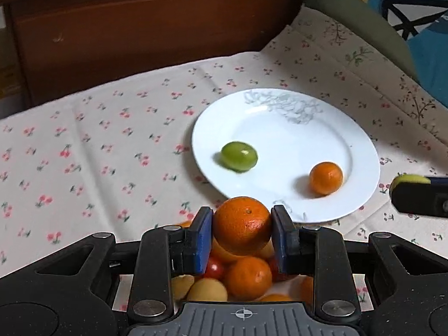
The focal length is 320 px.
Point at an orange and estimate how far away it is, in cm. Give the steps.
Position in the image: (242, 225)
Endpoints: (242, 196), (242, 256)
Size in pixels = 256 - 196 = 60 px
Physical size ≈ 2.7 cm
Distance = focal length · physical size / size in pixels = 320 · 2.7 / 60 = 14.4 cm
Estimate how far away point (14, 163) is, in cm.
28.2
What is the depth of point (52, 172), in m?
0.284
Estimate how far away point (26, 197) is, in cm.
25.6
